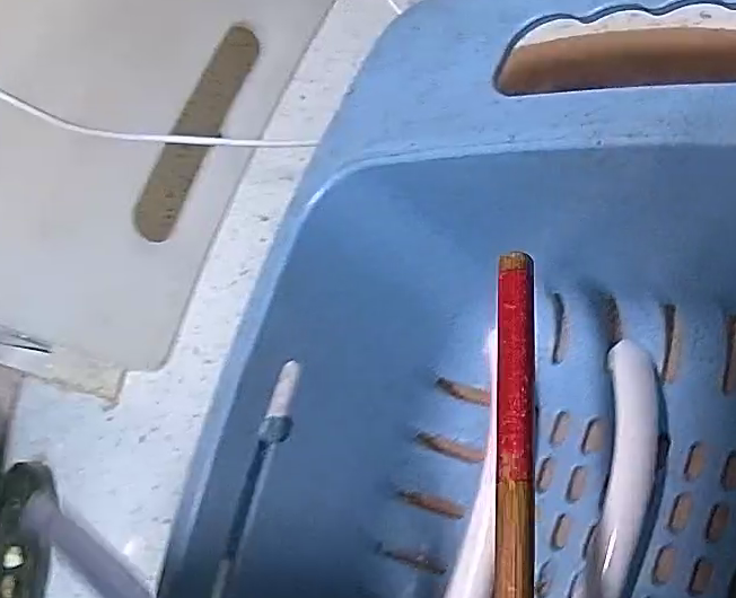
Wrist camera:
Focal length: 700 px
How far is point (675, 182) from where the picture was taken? 12.2 centimeters
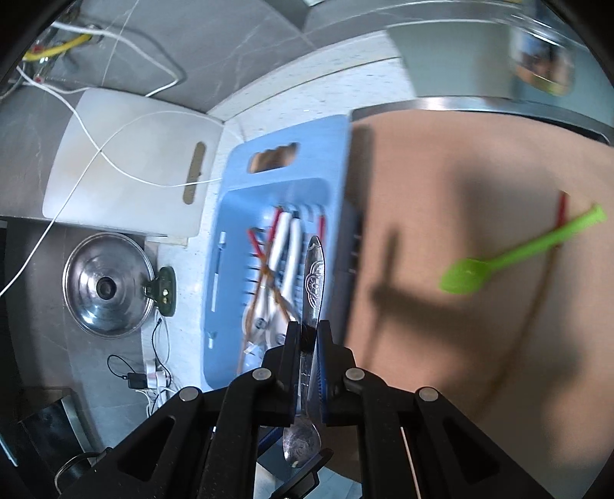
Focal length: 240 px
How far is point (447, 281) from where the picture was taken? 16.3 centimeters
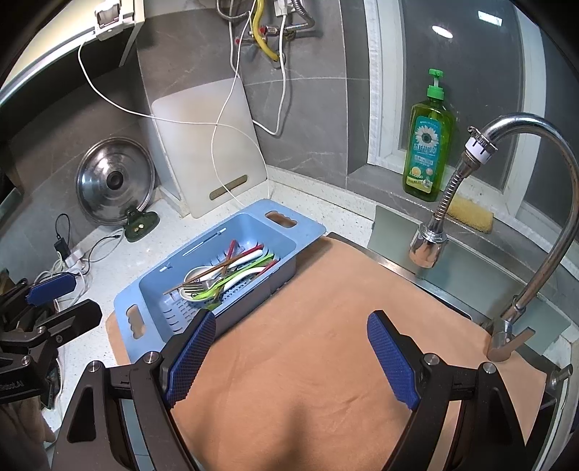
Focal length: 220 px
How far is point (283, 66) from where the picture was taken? 39.6 centimeters
